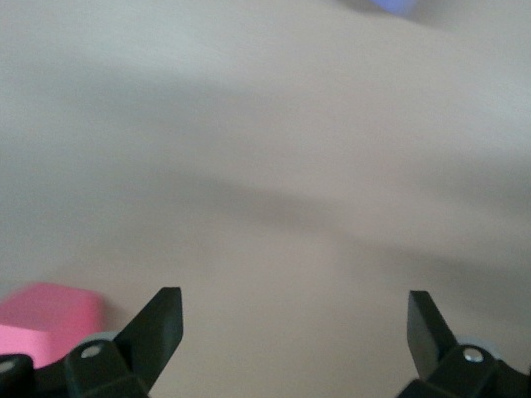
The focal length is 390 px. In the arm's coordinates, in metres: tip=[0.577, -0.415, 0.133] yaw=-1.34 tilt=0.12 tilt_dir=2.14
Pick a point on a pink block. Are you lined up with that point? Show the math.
Pink block: pixel (46, 319)
Spot straight below the gripper: (327, 221)
Offset right in the picture ≈ -0.216 m
Offset up in the picture ≈ -0.070 m
Picture right, in the arm's axes = (cos(yaw), sin(yaw)) = (cos(-1.34), sin(-1.34)) = (0.229, -0.973)
Picture up, in the arm's axes = (-sin(yaw), cos(yaw)) = (0.973, 0.229)
Move = offset right × picture right + offset up × picture up = -0.216 × (0.229, -0.973) + (-0.070) × (0.973, 0.229) = (-0.118, 0.194) m
New position = tip + move = (0.577, -0.415) + (-0.118, 0.194) = (0.459, -0.221) m
Distance to move = √((-0.118)² + 0.194²) = 0.227 m
Lined up (within 0.02 m)? 0.227 ≥ 0.02, so no
